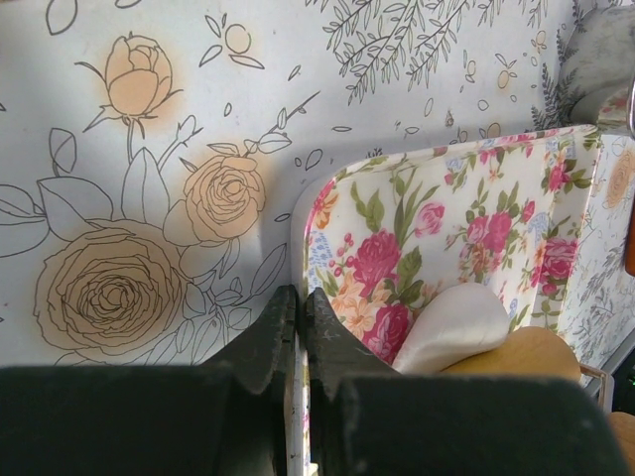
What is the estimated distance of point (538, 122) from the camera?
0.750ft

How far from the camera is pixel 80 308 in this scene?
108 mm

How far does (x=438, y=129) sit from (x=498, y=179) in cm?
5.6

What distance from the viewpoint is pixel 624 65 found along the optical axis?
210 mm

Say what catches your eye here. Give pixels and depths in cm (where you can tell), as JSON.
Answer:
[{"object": "pink-flowered tray", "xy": [439, 208], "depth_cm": 18.9}, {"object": "wooden roller", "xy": [523, 355], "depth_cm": 20.9}, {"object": "shiny metal ring", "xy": [634, 64]}, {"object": "dough", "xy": [457, 322], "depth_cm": 19.8}]

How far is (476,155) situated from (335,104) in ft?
0.283

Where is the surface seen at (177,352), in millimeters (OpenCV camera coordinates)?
(-43, 35, 130)

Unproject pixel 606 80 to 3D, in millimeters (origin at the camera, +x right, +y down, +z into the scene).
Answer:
(146, -79, 218)

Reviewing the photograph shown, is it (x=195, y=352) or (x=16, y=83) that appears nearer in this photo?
(x=16, y=83)

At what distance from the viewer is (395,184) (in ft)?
0.548

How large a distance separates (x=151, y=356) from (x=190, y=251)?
0.034m

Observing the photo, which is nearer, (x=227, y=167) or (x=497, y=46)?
(x=227, y=167)

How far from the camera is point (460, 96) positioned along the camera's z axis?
0.596 feet

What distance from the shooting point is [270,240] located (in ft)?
0.460

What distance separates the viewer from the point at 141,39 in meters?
0.100

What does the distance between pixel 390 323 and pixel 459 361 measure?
46 millimetres

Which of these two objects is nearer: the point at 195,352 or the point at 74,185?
the point at 74,185

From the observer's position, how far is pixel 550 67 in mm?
221
